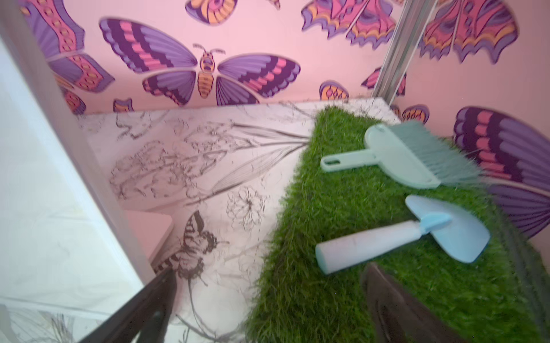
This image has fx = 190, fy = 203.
Of the two, the surface at [49, 248] and the surface at [423, 80], the one nearest the camera is the surface at [49, 248].
Comparing the surface at [273, 162] with the surface at [117, 329], the object at greater depth is the surface at [273, 162].
The 3D distance between the surface at [423, 80] and the surface at [273, 162] comes to 0.312 m.
Along the camera's viewing axis, the surface at [241, 17] is 0.352 m out.
The distance from the camera to the surface at [139, 109] is 0.463 m.
The surface at [229, 99] has a depth from the camera of 0.455 m.
